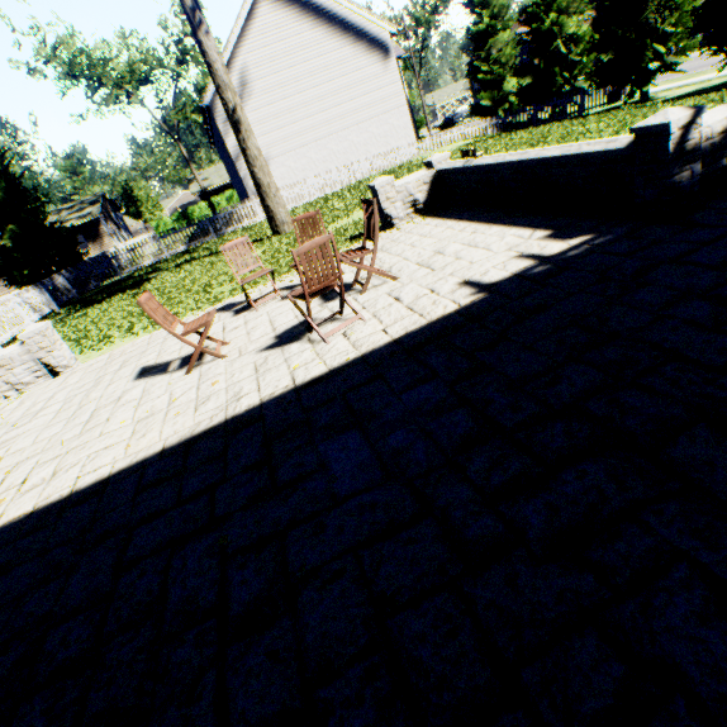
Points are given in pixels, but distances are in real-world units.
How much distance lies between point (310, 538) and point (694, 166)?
5.21m

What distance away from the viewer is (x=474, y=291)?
4549 mm

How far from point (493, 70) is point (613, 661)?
35.0m

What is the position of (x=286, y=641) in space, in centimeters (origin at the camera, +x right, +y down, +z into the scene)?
(-36, 131, 192)

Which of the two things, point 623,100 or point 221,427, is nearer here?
point 221,427

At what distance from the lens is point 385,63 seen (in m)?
21.6

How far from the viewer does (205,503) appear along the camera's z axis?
298cm

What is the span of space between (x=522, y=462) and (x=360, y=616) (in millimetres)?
1194

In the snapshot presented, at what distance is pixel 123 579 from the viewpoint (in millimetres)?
2603

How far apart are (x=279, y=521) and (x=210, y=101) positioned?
23.3m

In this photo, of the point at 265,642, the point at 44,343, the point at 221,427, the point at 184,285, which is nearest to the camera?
the point at 265,642

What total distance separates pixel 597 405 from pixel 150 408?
15.2 feet

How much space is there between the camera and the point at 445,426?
284 centimetres

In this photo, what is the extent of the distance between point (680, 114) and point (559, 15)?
84.0ft

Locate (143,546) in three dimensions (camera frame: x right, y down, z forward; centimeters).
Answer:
(-154, 128, 280)

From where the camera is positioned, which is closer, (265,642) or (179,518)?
(265,642)

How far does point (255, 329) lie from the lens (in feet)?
19.8

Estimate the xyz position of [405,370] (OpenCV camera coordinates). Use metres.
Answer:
(0.38, 0.06, 3.63)

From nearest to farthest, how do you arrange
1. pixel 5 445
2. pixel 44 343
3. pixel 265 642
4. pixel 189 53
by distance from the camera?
pixel 265 642
pixel 5 445
pixel 44 343
pixel 189 53

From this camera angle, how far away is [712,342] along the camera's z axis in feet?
8.78

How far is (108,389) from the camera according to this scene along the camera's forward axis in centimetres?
600

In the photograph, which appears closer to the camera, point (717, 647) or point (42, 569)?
point (717, 647)

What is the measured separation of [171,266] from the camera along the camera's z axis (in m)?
17.9
